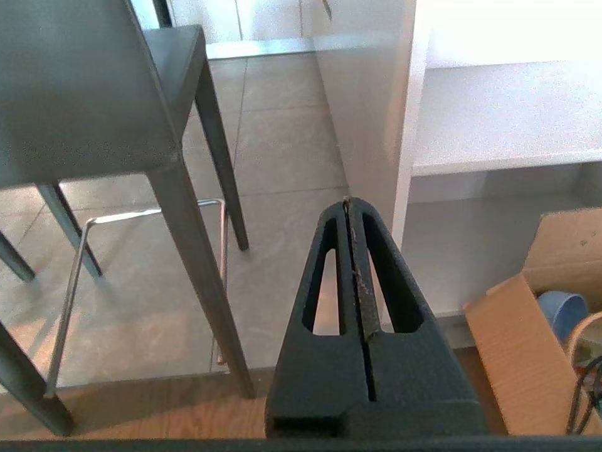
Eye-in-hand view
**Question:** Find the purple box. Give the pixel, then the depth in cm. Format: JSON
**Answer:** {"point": null, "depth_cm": null}

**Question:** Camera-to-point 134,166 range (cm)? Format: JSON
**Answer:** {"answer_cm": 43.0}

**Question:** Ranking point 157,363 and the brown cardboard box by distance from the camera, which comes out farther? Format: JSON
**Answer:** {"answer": "point 157,363"}

